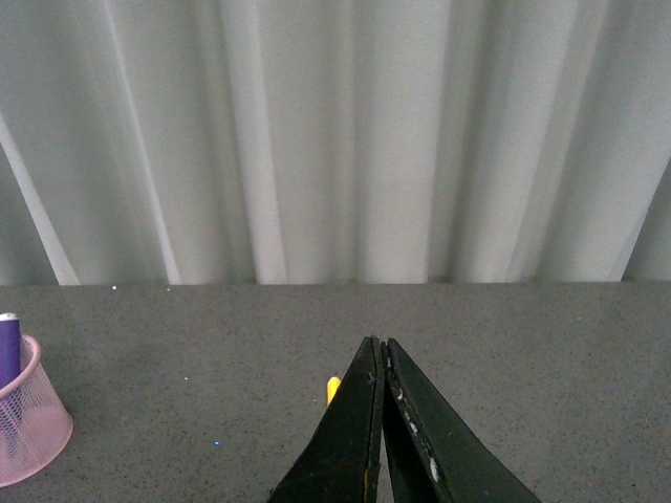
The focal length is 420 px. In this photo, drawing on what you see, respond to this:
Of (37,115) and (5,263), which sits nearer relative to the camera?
(37,115)

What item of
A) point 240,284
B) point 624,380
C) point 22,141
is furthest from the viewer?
point 240,284

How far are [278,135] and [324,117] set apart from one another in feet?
0.214

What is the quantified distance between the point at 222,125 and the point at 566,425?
514mm

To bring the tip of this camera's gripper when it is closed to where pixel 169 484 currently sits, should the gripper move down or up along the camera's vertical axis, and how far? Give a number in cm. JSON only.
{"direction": "down", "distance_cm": 16.9}

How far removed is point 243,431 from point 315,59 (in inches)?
15.77

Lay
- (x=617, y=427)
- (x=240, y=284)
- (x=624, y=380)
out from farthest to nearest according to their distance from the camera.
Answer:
1. (x=240, y=284)
2. (x=624, y=380)
3. (x=617, y=427)

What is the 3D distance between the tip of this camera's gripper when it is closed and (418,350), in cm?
40.3

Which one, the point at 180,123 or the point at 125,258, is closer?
the point at 180,123

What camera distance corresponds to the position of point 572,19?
0.417m

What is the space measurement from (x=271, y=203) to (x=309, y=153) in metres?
0.081

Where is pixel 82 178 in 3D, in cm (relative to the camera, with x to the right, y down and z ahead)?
(-33.6, -10.3, 54.8)

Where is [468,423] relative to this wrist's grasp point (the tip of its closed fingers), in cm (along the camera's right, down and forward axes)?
(11.8, 13.7, 29.6)

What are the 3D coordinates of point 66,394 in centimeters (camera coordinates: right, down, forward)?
(-28.3, 14.5, 43.4)

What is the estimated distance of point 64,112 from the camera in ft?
1.654

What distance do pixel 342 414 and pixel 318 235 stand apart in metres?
0.526

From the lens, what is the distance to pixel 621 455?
0.366m

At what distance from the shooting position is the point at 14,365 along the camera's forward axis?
0.340 metres

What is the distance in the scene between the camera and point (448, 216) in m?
0.606

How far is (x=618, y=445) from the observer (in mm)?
374

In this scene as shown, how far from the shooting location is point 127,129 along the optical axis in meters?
0.491

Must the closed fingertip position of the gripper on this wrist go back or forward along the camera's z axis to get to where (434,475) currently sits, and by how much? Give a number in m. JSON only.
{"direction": "back", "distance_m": 0.040}

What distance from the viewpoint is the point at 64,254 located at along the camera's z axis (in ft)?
1.890

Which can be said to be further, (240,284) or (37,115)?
(240,284)

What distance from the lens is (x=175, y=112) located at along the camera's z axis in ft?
1.626

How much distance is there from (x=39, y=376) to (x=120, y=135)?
32.9 centimetres

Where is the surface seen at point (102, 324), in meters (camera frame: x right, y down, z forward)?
(-0.302, 0.087, 0.534)
